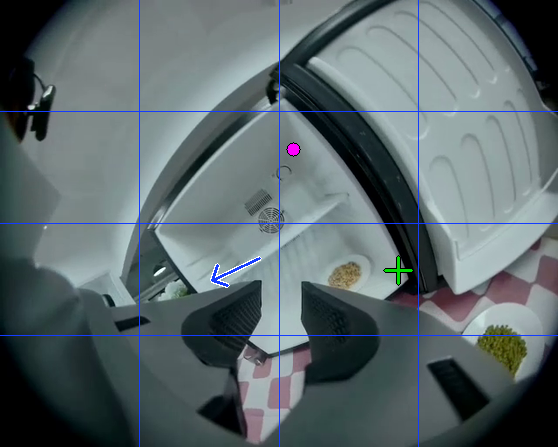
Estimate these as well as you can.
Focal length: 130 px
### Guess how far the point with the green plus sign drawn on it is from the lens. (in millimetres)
about 202 millimeters

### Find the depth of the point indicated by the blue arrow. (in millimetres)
about 292 millimeters

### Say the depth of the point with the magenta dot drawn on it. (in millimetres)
about 301 millimeters

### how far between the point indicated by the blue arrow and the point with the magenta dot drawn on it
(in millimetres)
about 380 millimeters

